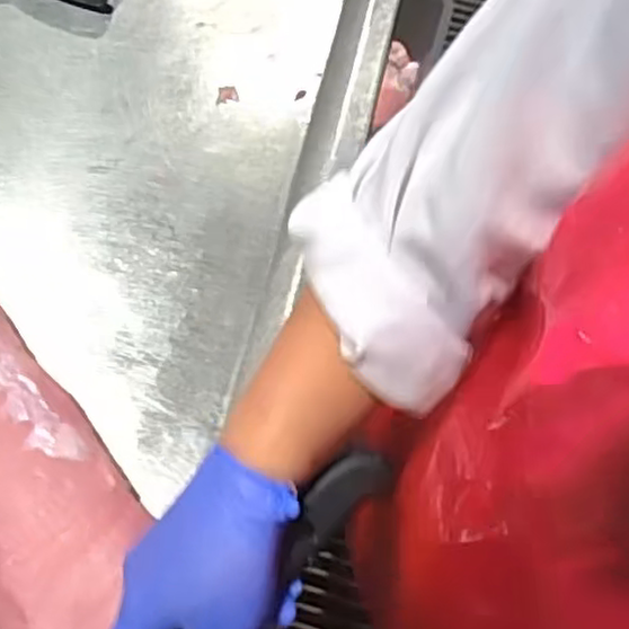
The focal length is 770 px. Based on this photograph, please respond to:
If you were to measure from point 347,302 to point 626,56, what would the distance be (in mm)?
145

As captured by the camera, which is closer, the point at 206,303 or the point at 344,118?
the point at 206,303

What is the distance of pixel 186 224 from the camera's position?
0.611 m

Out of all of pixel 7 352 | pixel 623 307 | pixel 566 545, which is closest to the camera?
pixel 623 307

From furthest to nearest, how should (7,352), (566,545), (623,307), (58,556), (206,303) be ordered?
1. (206,303)
2. (7,352)
3. (58,556)
4. (566,545)
5. (623,307)

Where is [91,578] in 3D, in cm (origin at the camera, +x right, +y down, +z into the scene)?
(-13.3, 15.7, 45.3)

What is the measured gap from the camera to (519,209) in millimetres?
331

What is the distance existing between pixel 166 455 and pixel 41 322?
0.142m

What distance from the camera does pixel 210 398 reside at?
21.89 inches

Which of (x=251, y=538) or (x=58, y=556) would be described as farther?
(x=58, y=556)

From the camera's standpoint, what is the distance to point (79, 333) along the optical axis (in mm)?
565

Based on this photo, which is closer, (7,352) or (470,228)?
(470,228)

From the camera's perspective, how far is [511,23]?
0.312m

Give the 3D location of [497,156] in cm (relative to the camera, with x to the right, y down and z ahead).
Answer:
(7.2, -6.4, 31.6)

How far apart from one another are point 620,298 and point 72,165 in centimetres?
48.6

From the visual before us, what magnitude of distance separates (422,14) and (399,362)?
3.552 ft

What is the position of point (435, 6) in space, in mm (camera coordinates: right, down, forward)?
(198, -513, 1287)

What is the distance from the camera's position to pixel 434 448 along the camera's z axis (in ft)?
1.374

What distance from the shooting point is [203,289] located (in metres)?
0.588

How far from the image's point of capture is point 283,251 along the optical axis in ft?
1.990

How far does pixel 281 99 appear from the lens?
67.6 cm

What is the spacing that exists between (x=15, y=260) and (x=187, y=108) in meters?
0.200

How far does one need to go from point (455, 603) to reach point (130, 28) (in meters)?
0.560
